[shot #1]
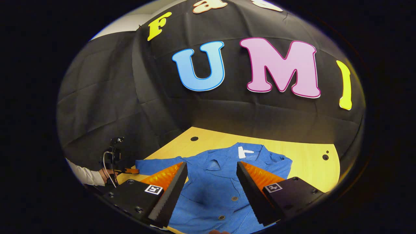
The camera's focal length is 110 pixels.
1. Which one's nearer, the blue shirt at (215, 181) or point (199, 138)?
The blue shirt at (215, 181).
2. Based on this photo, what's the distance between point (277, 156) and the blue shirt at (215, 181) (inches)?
12.2 in.
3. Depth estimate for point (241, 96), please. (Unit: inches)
19.2 in.
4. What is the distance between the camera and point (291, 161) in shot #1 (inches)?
12.3 in.
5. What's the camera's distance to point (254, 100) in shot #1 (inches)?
18.2 in.
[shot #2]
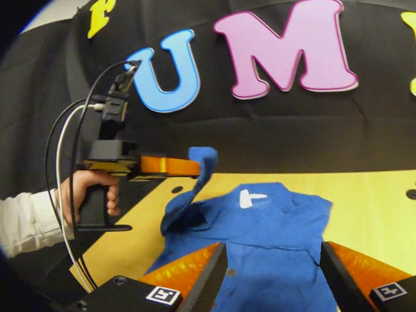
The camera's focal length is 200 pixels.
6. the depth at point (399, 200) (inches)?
12.2 in.
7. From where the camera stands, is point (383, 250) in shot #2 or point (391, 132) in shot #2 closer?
Point (383, 250) in shot #2.
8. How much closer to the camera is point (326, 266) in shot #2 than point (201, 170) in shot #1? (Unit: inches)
12.4 in.
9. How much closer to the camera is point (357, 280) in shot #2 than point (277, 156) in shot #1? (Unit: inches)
12.7 in.
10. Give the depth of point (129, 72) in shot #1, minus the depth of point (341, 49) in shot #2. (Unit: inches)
9.4 in.
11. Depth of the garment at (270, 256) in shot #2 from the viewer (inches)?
13.3 in.
